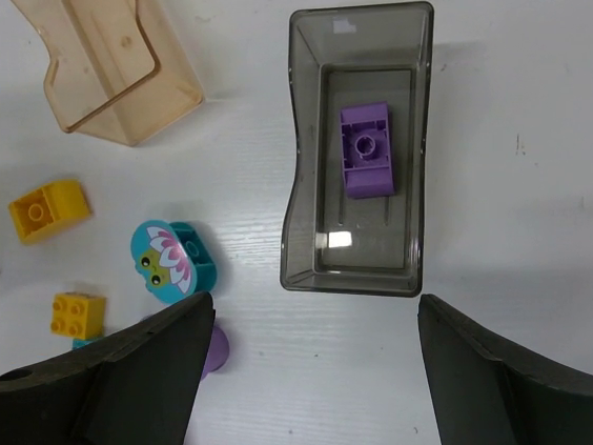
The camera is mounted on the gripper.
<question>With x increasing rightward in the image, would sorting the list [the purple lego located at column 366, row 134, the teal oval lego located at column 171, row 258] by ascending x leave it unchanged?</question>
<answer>no</answer>
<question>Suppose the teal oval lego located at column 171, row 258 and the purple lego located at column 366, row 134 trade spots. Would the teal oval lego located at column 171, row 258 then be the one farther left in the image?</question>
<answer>no</answer>
